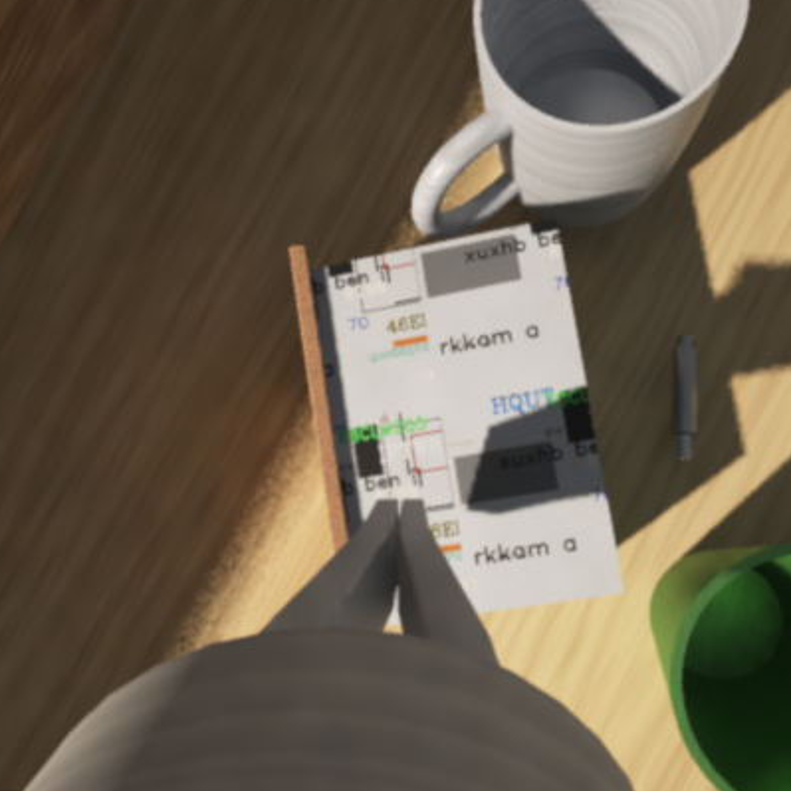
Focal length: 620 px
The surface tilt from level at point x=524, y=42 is 86 deg.
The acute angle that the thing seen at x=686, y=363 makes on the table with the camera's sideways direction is 88 deg.
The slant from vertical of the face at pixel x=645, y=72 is 9 deg.
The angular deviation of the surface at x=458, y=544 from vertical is 90 deg.
